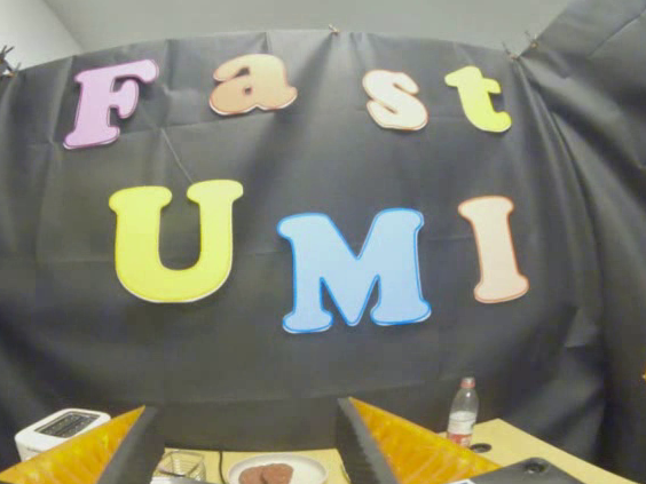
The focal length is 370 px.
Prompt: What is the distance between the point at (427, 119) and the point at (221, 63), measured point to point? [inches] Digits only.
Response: 26.6

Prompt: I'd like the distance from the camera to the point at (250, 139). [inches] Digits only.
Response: 37.4

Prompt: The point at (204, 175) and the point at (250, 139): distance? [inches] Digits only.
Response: 6.8

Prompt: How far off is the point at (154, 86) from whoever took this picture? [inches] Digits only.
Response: 37.7

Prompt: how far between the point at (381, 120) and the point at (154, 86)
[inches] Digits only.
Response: 27.8

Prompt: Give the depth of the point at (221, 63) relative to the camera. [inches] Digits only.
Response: 39.7

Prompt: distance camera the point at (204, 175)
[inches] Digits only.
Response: 35.5

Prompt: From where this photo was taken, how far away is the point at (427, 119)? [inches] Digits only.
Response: 41.7

